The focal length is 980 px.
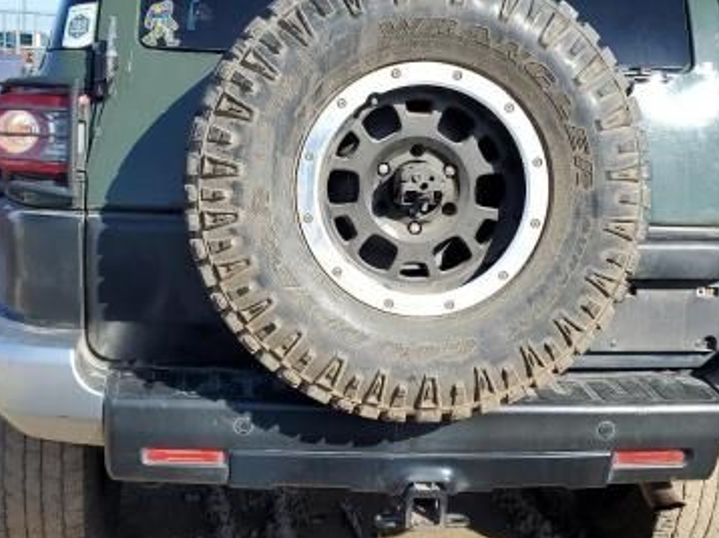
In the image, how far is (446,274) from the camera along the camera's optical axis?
2217mm

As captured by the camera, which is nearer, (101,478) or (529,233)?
(529,233)

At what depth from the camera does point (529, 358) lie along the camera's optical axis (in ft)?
6.99

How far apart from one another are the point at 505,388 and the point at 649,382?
20.5 inches

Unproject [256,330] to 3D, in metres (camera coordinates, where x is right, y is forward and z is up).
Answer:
(-0.22, 2.06, -0.13)

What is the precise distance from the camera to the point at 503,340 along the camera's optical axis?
2126 mm

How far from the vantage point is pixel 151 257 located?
7.58 feet

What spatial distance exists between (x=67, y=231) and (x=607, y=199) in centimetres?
124

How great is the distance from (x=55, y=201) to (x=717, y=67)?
1714 millimetres

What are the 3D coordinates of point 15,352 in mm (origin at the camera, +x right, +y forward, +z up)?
(-794, 2267, -191)

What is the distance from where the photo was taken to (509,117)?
210cm

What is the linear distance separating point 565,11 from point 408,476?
3.63ft

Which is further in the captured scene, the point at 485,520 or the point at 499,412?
the point at 485,520

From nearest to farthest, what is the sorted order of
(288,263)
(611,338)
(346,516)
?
(288,263), (611,338), (346,516)

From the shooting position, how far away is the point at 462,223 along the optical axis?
7.17 ft

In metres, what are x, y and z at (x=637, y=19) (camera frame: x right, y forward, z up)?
(0.74, 2.57, 0.66)

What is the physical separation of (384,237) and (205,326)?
1.65 feet

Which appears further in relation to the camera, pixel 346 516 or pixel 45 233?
pixel 346 516

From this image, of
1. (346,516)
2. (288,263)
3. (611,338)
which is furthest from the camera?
(346,516)

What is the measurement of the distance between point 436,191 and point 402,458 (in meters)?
0.62

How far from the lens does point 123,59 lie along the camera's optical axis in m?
2.35

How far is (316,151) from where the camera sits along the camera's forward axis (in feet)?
6.87

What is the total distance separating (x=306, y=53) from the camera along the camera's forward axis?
2.03m
